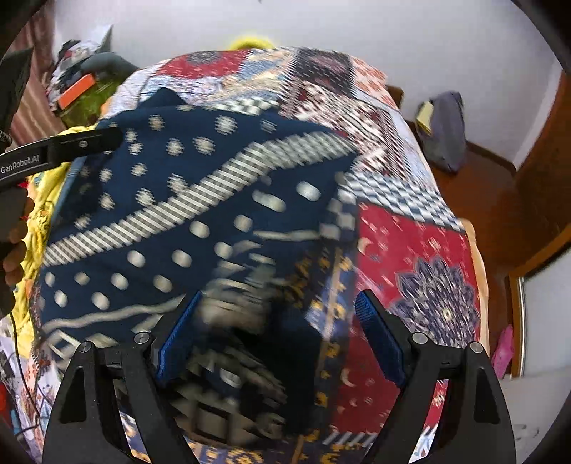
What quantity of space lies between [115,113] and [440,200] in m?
0.70

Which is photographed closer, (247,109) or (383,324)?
(383,324)

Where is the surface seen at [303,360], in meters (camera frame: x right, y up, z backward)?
(0.017, -0.086, -0.134)

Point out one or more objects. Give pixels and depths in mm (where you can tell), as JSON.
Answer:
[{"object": "patchwork bed cover", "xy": [410, 250], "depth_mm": 181}, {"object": "striped band", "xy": [185, 213]}, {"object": "grey bag", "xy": [445, 132], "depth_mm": 841}]

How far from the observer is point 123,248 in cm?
11.3

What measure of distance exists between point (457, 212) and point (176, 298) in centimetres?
118.4

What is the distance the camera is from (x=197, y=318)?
93mm

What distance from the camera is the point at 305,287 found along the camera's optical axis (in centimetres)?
16.1

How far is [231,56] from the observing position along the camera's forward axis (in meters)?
0.45

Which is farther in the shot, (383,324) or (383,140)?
(383,140)

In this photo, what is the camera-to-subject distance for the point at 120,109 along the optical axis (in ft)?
1.22

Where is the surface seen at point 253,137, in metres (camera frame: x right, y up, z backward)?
(-0.015, 0.058, -0.120)

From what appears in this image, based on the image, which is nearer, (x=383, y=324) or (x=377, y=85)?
(x=383, y=324)

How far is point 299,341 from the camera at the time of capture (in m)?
0.14

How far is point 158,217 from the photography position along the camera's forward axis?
4.74 inches

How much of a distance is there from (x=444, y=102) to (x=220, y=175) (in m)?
1.32

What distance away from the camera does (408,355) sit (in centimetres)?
6.0
